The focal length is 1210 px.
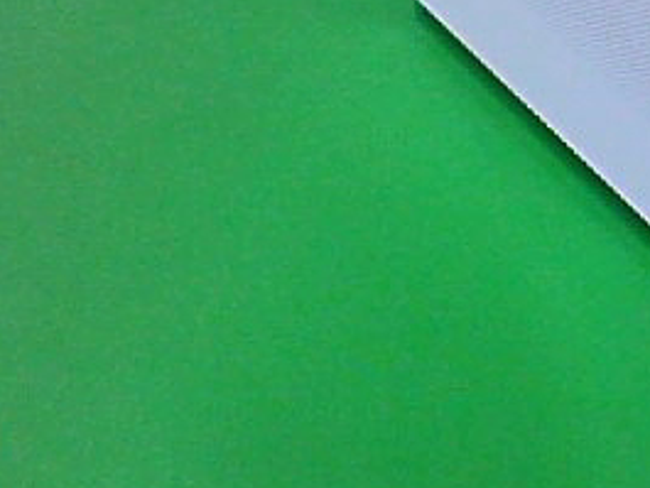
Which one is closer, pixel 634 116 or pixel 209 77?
pixel 634 116

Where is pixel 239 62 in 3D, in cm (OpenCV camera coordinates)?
(-3.7, -8.0, 53.9)

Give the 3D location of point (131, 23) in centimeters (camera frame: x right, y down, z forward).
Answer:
(-8.6, -9.9, 55.7)

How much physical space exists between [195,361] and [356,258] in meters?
0.073

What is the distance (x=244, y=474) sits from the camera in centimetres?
41.0

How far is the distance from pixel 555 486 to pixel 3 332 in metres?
0.202

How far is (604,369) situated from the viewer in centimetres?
43.2

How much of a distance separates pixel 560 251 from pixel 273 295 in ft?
0.368

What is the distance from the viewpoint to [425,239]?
0.473m

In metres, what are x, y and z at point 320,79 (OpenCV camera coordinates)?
(-0.002, -0.072, 0.532)

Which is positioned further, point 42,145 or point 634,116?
point 42,145

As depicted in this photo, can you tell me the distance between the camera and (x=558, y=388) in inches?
16.82

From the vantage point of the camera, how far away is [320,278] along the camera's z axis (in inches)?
18.20

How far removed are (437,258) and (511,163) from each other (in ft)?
0.198

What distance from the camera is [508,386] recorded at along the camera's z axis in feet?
1.407

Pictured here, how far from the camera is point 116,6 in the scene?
22.23 inches

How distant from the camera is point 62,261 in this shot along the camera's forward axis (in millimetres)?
471

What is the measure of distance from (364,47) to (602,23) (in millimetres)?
140

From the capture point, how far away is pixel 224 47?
54.5cm

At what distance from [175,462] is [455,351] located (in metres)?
0.104
